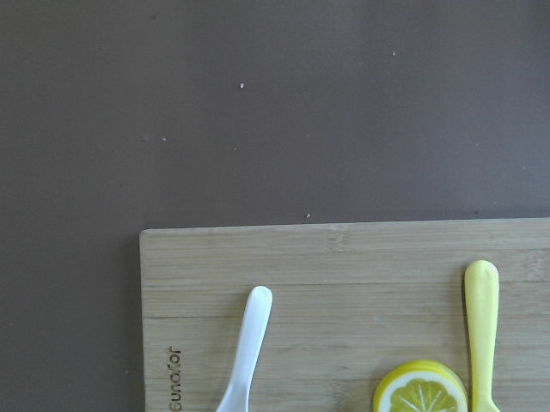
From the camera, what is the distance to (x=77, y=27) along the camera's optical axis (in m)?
0.309

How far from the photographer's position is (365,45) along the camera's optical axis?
291 millimetres

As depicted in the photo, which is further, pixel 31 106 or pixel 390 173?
pixel 31 106

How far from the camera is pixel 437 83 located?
28.7cm

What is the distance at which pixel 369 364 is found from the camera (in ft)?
0.900

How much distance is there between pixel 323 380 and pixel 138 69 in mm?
267

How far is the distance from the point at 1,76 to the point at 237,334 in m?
0.274

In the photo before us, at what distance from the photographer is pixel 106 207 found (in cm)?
30.8

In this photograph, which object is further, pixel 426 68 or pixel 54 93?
pixel 54 93

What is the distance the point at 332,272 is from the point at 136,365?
16.8 cm

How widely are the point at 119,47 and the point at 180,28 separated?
0.051 metres

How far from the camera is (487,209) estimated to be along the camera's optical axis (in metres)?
0.285

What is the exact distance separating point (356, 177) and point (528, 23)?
16.4 cm

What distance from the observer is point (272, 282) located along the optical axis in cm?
28.0

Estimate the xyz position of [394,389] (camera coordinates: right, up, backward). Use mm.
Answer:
(76, -118, -254)

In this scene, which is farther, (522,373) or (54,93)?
(54,93)

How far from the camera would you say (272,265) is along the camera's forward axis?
0.281 meters

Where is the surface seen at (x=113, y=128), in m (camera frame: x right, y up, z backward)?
(-0.126, 0.059, -0.307)

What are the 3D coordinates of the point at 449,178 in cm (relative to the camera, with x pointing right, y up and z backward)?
(12.5, 1.9, -28.7)

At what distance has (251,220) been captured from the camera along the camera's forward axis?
0.299 meters

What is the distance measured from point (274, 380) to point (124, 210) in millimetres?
169
